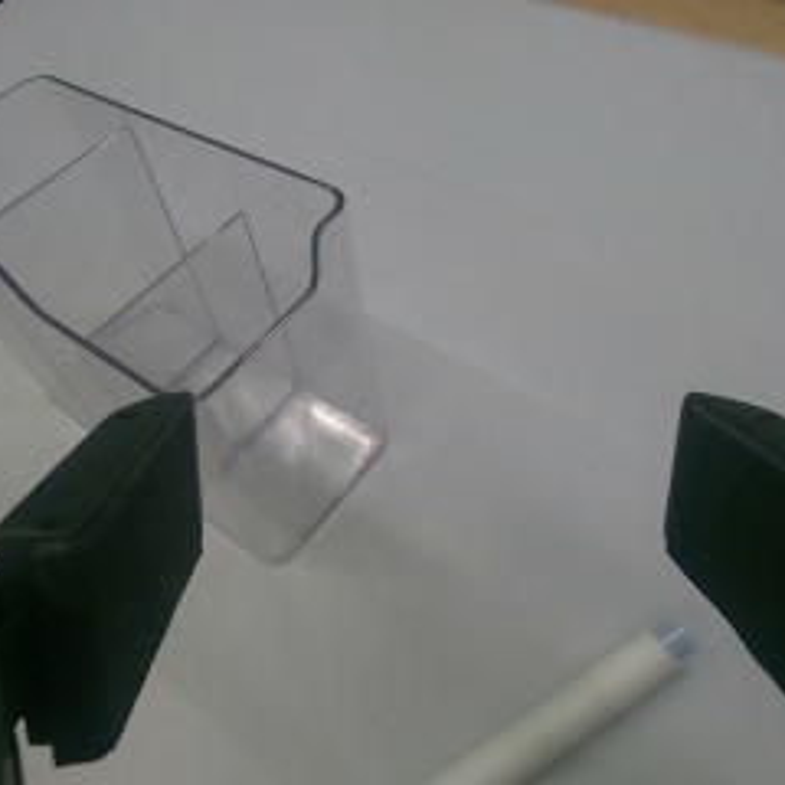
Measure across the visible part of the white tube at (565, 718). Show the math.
Physical size ≈ 1.2 cm
Edge pixels: (551, 698), (581, 741)
Size in the image = √((581 - 551)² + (741 - 698)²) = 52 px
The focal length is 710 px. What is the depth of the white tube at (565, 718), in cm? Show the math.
Depth = focal length · physical size / size in the image = 710 · 1.2 / 52 = 16.4 cm
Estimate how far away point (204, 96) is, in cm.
40.2
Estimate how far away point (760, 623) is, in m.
0.081
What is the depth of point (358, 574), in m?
0.217
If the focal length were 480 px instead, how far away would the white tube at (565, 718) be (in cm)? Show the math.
Depth = focal length · physical size / size in the image = 480 · 1.2 / 52 = 11.1 cm
